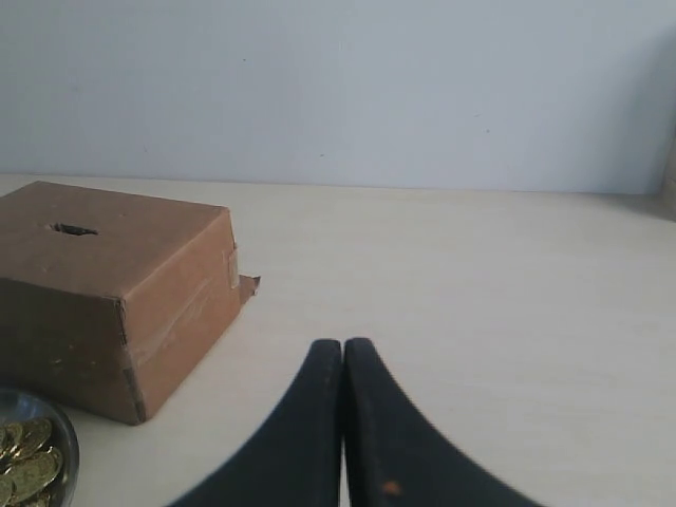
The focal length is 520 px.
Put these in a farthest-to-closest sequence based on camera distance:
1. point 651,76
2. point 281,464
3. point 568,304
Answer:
point 651,76 → point 568,304 → point 281,464

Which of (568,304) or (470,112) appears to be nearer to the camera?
(568,304)

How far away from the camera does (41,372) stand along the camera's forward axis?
1.202 ft

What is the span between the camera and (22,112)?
0.725 metres

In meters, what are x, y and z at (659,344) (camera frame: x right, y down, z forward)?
(0.254, 0.087, 0.412)

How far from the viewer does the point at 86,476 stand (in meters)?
0.322

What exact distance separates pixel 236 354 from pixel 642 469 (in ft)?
0.937

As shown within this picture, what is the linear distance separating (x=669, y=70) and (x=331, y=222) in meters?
0.413

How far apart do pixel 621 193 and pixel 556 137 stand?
0.117 meters

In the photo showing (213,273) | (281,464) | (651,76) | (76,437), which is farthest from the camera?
(651,76)

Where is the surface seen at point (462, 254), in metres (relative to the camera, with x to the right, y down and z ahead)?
(0.131, 0.020, 0.541)

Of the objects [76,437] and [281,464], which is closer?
[281,464]

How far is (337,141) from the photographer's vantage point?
0.681 m

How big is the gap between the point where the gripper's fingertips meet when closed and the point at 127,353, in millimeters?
242

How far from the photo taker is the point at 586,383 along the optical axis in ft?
1.241

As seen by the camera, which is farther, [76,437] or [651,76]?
[651,76]

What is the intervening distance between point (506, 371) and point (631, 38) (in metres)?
0.412

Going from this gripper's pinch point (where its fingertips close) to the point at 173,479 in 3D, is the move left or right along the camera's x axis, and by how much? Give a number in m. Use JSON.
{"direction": "left", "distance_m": 0.100}

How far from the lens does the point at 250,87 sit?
0.662m

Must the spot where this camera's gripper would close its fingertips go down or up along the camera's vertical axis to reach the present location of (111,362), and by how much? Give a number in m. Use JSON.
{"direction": "down", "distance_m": 0.047}

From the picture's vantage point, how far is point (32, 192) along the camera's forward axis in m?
0.439

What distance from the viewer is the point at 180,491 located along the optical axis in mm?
312

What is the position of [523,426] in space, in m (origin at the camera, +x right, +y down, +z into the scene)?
(0.124, 0.127, 0.347)

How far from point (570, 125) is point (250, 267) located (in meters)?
0.416

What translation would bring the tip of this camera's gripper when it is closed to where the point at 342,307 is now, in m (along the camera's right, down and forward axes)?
(0.004, 0.032, 0.344)

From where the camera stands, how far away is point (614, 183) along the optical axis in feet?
2.162

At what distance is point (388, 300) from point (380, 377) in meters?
0.378
